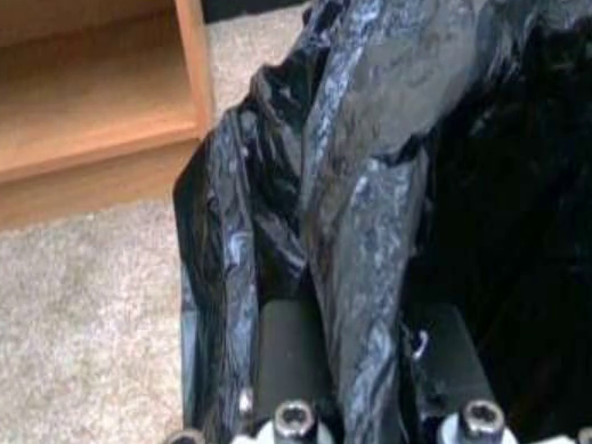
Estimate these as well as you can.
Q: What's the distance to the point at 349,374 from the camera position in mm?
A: Approximately 92 mm.
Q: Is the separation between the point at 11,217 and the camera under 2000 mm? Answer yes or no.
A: Yes.
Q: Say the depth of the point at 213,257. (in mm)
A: Approximately 149 mm.
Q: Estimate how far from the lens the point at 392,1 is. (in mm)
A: Approximately 115 mm.
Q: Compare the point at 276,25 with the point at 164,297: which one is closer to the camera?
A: The point at 164,297.
